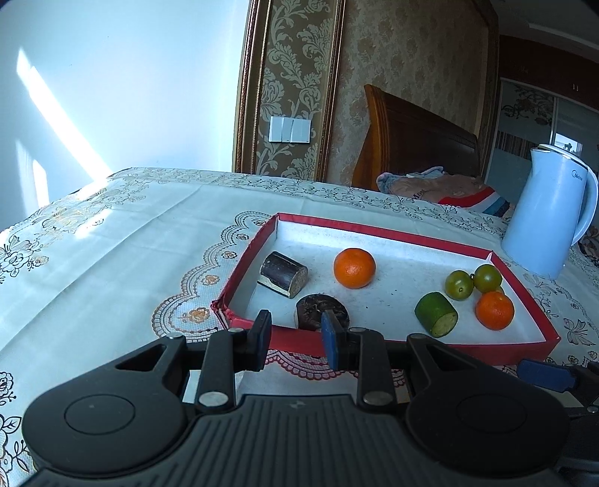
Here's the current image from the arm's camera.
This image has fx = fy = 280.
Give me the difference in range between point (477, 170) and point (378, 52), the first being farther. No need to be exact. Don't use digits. One hundred sixteen centimetres.
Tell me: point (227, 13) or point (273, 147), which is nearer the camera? Point (227, 13).
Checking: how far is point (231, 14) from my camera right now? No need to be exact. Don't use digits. Sixty-two centimetres.
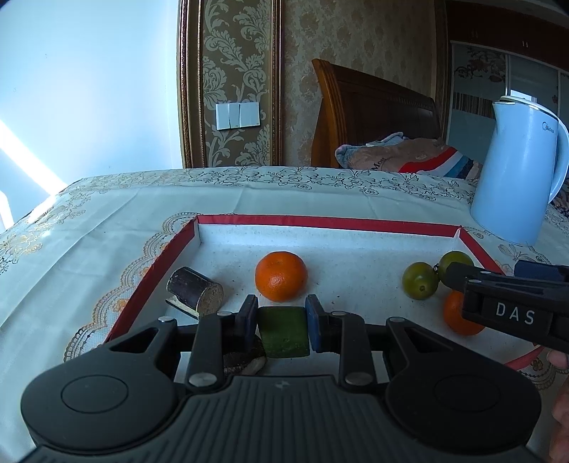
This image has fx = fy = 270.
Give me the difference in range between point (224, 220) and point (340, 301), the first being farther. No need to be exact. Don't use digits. Six centimetres.
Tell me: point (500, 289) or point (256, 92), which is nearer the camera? Point (500, 289).
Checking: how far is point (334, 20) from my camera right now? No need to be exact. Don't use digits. Ninety-eight centimetres.
